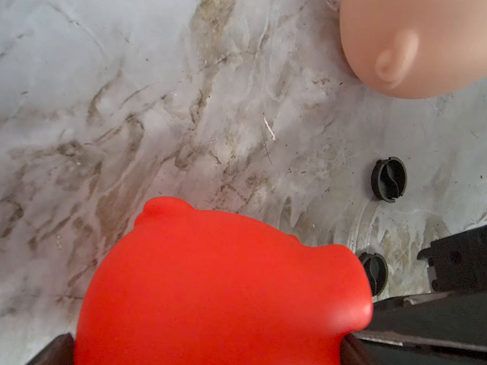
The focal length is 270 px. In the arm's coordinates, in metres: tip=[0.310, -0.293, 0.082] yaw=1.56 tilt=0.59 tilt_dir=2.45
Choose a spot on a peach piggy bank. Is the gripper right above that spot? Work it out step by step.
Peach piggy bank: at (443, 15)
Spot straight below the gripper: (207, 346)
Offset right in the image ~ 0.124 m
Offset up in the image ~ 0.133 m
Image right, in the arm's axes = (cos(yaw), sin(yaw)) = (cos(1.56), sin(1.56)) = (0.011, 1.000)
Image up, in the arm's axes = (-sin(yaw), cos(yaw)) = (-1.000, 0.011)
Move = offset right * image right + offset up * image up = 0.124 * (0.011, 1.000) + 0.133 * (-1.000, 0.011) = (-0.132, 0.125) m
Target = tip + move = (0.310, -0.293) + (-0.132, 0.125) = (0.178, -0.168) m
Length of the move = sqrt((-0.132)**2 + 0.125**2) = 0.182 m
Lined up (within 0.02 m)? 0.182 >= 0.02, so no
